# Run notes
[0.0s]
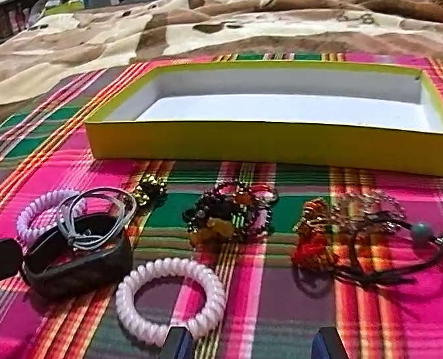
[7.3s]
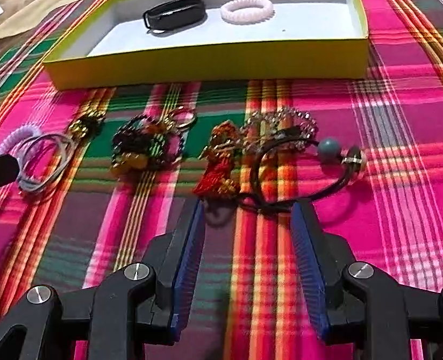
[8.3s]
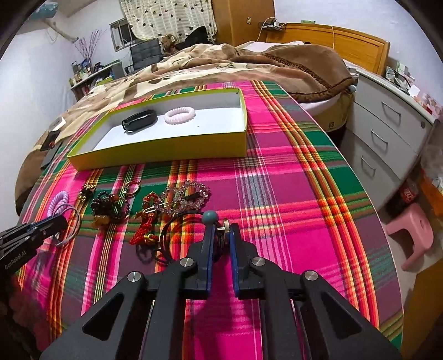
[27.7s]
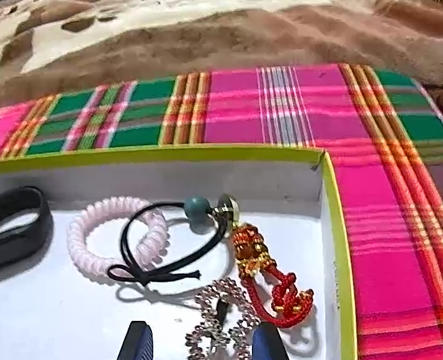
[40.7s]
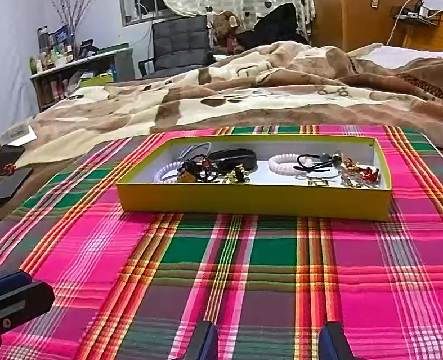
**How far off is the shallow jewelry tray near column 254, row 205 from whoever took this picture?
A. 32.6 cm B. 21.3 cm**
A.

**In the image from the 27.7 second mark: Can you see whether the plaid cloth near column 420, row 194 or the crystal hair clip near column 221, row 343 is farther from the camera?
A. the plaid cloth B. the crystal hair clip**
A.

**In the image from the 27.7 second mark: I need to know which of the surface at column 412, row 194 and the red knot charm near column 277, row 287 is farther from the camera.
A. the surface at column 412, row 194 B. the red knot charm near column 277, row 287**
A.

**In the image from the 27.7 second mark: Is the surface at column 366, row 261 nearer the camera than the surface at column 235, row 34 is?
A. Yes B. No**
A.

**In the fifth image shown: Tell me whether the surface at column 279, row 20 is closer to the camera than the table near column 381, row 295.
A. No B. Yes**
A.

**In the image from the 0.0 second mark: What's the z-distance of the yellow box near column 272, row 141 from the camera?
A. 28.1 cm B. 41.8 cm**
A.

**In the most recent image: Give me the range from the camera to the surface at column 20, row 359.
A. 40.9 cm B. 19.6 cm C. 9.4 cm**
B.

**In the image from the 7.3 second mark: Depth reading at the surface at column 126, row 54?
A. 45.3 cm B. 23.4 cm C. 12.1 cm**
B.

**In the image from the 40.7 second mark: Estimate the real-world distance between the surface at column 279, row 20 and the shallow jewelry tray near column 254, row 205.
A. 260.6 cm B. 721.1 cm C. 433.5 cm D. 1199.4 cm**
A.

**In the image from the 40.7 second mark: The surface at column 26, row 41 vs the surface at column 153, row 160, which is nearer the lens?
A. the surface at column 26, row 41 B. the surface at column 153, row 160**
B.

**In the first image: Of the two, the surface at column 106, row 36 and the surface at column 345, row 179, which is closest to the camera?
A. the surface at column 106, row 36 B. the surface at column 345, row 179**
B.

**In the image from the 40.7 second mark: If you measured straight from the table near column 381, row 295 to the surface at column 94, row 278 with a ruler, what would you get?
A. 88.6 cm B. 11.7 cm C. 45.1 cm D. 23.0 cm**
D.

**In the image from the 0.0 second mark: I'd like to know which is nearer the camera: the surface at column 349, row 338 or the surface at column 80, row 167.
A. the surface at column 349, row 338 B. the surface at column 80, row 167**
A.

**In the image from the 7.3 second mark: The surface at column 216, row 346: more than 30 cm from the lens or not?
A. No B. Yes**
A.

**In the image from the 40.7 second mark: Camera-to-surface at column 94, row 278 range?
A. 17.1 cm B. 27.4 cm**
B.

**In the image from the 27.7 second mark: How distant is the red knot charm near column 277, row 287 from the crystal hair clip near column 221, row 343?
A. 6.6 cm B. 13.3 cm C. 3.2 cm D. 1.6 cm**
C.

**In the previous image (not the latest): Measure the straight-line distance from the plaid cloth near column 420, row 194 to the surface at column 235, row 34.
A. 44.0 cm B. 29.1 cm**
A.

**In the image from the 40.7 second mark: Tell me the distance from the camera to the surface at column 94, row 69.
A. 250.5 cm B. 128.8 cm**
A.

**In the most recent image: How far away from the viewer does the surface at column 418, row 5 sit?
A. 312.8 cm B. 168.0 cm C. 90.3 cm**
B.

